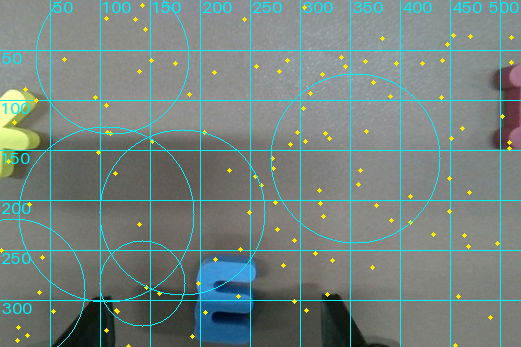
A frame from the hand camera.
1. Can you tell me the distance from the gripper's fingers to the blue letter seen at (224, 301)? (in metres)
0.016
